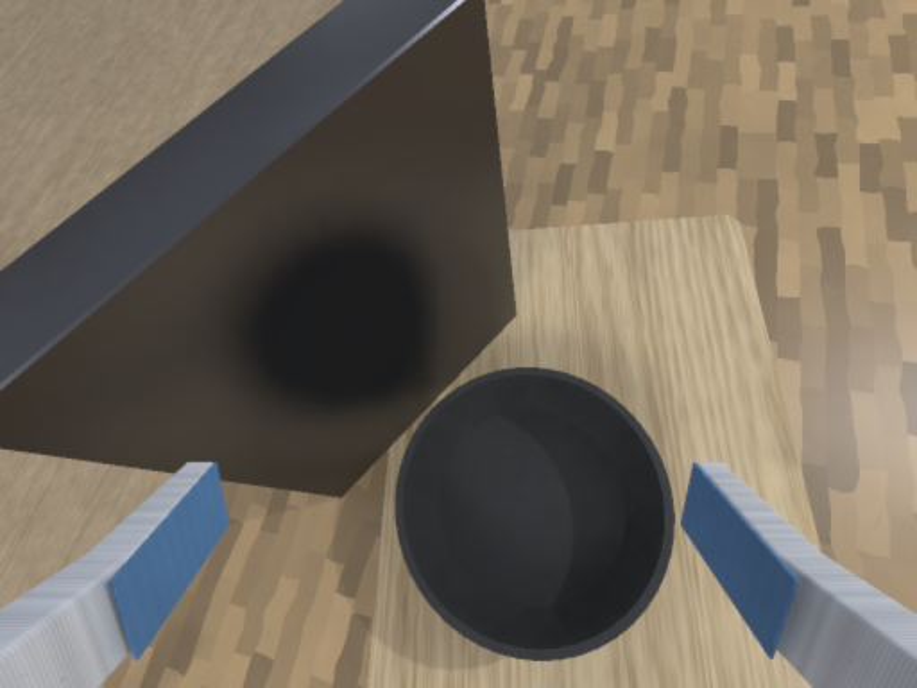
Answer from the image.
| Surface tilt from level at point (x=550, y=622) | 68 deg |
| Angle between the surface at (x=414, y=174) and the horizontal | 90 deg |
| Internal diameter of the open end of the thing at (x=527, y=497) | 13.9cm |
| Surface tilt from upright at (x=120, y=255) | 90 deg |
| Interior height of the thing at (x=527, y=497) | 4.4cm |
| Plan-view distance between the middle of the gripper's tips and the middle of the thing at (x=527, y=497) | 1.5cm |
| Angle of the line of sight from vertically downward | 24 deg |
